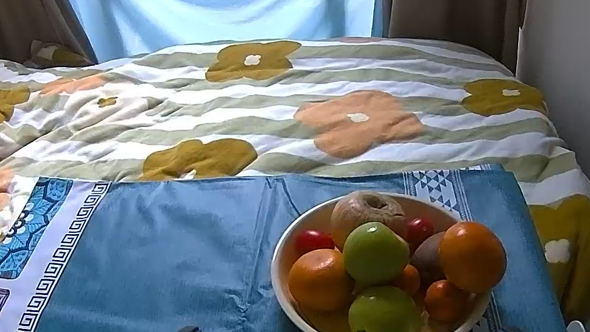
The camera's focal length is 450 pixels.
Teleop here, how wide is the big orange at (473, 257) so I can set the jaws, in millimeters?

61 millimeters

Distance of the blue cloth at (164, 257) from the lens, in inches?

18 inches

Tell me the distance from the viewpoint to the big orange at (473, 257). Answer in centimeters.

35 centimeters

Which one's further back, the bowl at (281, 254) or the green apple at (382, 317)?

the bowl

